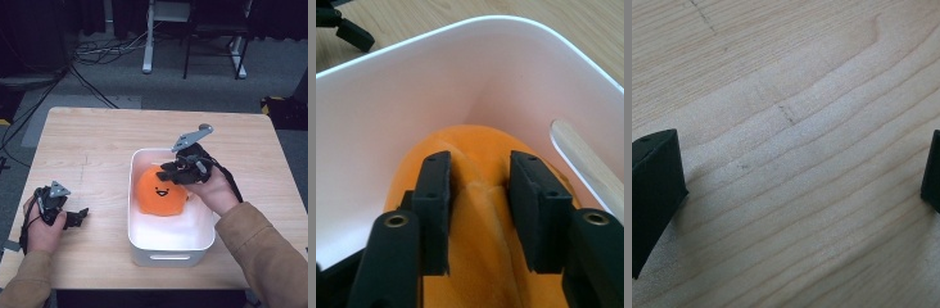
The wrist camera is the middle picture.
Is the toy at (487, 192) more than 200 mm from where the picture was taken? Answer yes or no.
no
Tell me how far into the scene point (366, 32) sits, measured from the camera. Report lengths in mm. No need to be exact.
317 mm
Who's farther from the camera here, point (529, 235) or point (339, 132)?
point (339, 132)
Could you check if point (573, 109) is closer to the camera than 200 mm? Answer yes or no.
yes
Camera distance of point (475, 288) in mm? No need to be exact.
88 mm
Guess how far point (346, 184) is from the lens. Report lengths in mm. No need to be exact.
182 mm
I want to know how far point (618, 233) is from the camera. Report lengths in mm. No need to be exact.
66 mm
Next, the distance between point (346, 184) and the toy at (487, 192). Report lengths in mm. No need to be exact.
124 mm
